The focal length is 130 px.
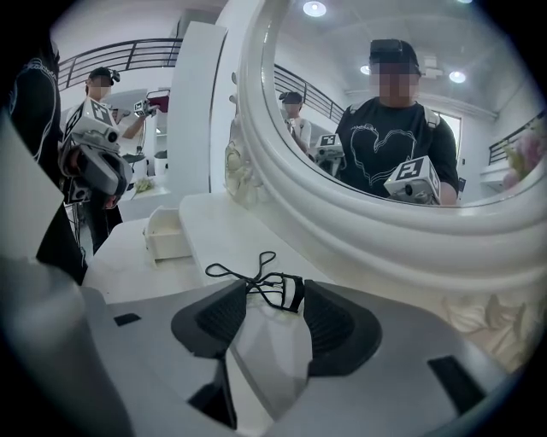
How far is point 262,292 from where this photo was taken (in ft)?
0.345

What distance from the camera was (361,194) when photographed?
98mm

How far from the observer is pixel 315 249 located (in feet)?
0.432

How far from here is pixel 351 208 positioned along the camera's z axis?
0.089m

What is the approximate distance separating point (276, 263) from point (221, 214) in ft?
0.528

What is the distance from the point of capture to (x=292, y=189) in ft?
0.431

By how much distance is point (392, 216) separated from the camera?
0.067 meters

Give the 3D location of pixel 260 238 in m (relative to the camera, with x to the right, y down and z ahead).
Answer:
(-0.021, 0.032, 0.190)

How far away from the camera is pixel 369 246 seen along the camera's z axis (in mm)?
78

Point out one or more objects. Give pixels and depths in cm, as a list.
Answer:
- white box (167, 235): 20.7 cm

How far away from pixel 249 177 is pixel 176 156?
690mm

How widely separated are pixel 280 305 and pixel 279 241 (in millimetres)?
96

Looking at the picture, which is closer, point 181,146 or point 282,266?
point 282,266

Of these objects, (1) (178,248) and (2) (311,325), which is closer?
(2) (311,325)

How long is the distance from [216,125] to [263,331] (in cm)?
79.6

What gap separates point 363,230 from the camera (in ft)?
0.264

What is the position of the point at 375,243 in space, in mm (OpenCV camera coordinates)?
(69, 18, 74)
